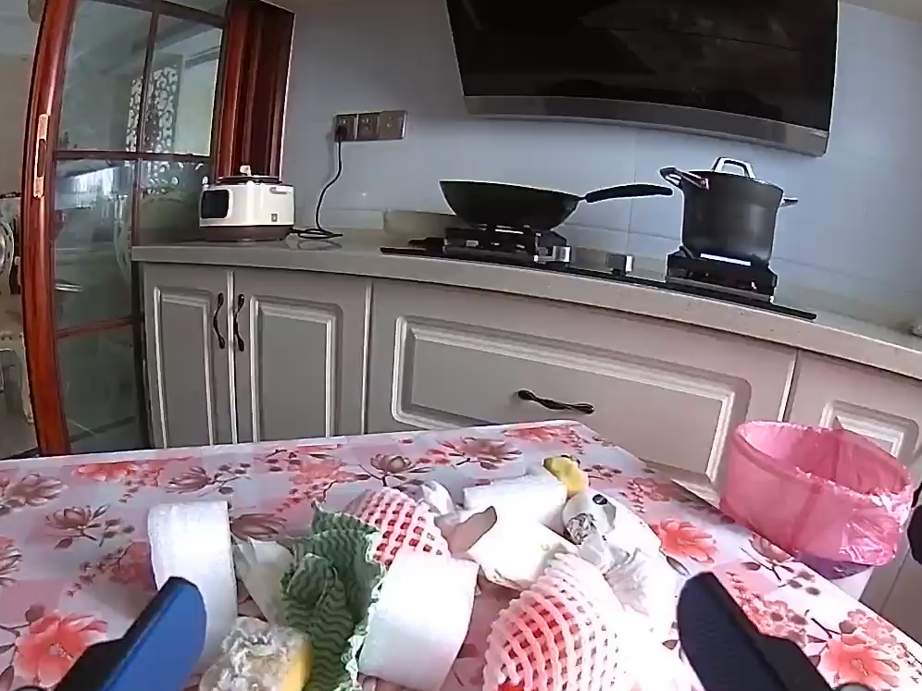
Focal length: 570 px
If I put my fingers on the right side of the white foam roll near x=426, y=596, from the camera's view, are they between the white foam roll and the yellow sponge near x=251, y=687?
No
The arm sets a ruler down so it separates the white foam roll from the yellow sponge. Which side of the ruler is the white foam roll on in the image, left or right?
Right
